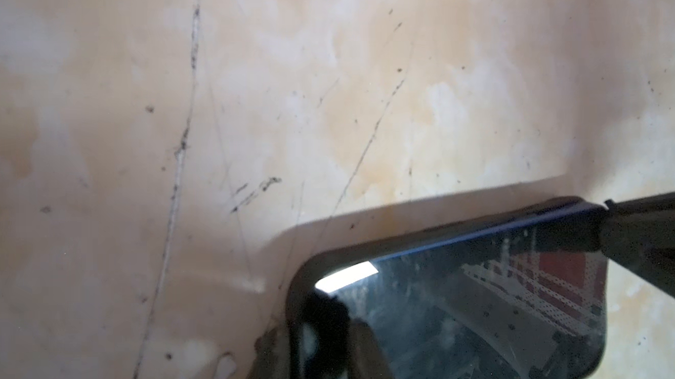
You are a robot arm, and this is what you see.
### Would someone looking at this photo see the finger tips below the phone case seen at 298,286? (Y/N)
Y

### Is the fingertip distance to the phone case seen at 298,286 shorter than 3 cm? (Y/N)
Y

